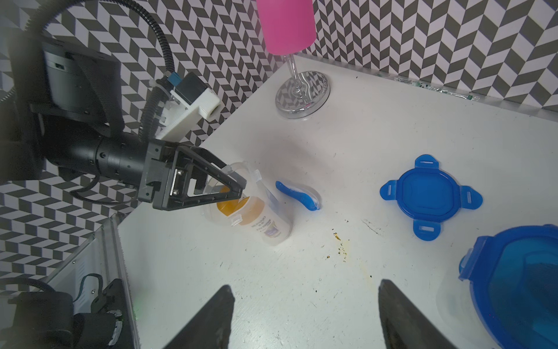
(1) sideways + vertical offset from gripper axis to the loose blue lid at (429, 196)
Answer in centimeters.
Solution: right: 20.0; down: 6.0
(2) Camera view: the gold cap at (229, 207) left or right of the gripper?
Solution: left
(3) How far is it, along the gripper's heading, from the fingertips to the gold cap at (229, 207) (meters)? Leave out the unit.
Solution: 0.156
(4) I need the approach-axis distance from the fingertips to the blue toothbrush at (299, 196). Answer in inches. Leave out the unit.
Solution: 9.6
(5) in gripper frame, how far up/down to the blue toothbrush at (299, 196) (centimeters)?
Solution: down: 9.0
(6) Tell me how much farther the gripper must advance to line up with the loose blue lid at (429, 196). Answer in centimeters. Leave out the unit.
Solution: 19.4
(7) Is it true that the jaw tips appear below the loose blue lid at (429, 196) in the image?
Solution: yes
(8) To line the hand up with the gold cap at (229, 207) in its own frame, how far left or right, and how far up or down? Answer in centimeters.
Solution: left: 8.9; down: 5.6
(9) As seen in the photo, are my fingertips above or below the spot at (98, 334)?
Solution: above
